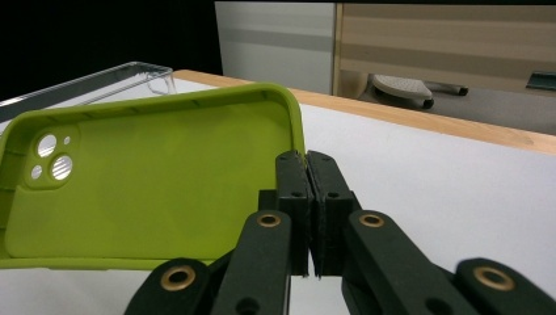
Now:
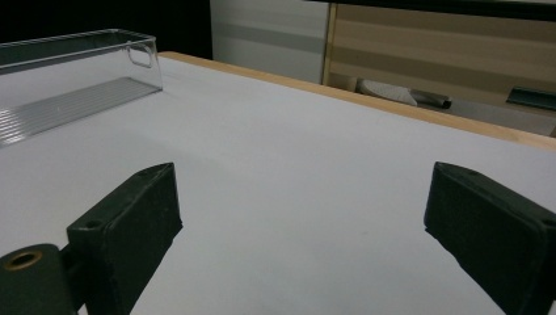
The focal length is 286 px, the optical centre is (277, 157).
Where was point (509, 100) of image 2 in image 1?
[529, 85]
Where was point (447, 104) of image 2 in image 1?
[464, 91]
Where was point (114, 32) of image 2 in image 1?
[133, 65]
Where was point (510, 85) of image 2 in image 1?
[529, 70]
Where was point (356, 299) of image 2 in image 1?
out of view
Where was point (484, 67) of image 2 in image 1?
[500, 54]
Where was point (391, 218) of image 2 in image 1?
hidden
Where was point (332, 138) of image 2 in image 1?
[345, 157]
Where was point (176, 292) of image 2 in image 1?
out of view
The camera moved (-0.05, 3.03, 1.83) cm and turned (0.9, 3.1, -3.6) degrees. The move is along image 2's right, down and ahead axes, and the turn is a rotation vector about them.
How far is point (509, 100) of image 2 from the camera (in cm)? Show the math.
Same point in image 1: (529, 85)
Lens distortion: small
With the camera's turn undone = (529, 85) rotated by (-0.9, -3.1, 3.6) degrees = (506, 108)
Shift in y = 108 - 100 = 8 px, too small to triangulate
Depth: about 114.2 cm
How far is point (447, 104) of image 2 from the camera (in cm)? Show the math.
Same point in image 1: (464, 91)
Lens distortion: small
With the camera's turn undone = (464, 91) rotated by (-0.9, -3.1, 3.6) degrees = (446, 109)
Shift in y = 109 - 104 = 5 px, too small to triangulate
Depth: about 181.6 cm
